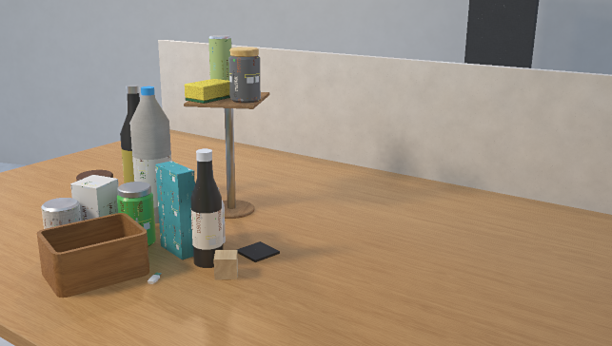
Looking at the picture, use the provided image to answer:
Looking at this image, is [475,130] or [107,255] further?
[475,130]

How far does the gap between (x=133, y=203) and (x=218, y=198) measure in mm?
197

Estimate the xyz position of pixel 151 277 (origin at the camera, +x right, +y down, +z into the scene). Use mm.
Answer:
(-291, 197, 1170)

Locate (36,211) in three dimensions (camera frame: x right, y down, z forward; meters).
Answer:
(-0.659, 0.094, 1.502)

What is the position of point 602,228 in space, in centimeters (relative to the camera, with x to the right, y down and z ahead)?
(66.4, 12.5, 144.6)

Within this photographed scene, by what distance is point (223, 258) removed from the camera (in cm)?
117.2

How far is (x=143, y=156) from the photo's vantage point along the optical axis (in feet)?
4.557

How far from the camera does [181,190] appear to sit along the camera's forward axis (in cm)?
121.6

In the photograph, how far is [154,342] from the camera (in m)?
0.975

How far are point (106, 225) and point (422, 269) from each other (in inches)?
24.99

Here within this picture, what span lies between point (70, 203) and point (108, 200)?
0.264 feet

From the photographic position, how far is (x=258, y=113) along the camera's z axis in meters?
2.054

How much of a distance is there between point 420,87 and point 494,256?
0.583m

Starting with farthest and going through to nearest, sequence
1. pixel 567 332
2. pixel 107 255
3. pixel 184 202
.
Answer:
pixel 184 202 > pixel 107 255 > pixel 567 332

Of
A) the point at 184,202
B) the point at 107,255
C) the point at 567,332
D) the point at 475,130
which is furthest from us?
the point at 475,130

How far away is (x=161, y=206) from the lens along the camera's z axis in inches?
50.41

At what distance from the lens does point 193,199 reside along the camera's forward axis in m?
1.191

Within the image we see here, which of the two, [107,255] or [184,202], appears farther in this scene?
[184,202]

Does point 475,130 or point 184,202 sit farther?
point 475,130

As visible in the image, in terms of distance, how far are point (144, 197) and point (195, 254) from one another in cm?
16.8

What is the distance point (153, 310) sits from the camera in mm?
1069

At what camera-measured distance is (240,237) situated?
4.500 ft

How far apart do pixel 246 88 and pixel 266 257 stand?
36.9 centimetres
